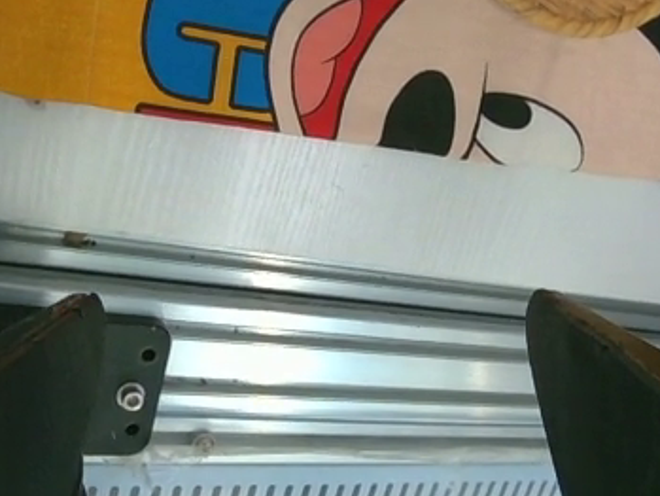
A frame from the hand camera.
Query: camera to pixel [70, 243] longer than camera to pixel [218, 411]?
Result: No
Query: How far back from the lens is pixel [573, 275] (centimeters)? Number only.
Result: 45.0
Query: how far apart pixel [70, 243] and pixel [437, 14]
I need it in centimeters. Number only.
Result: 20.1
Query: What distance is pixel [19, 396] from the camera at (centimeters)? Number only.
Result: 10.8
Query: If I'm looking through this camera, how far away is pixel [437, 14] (centimeters)? Number only.
Result: 34.9
Query: How far is pixel [261, 404] from where the picture was taken (centimeters)? Number only.
Result: 39.3
Query: From the camera, how far is pixel [566, 118] (centimeters)? Number only.
Result: 40.0
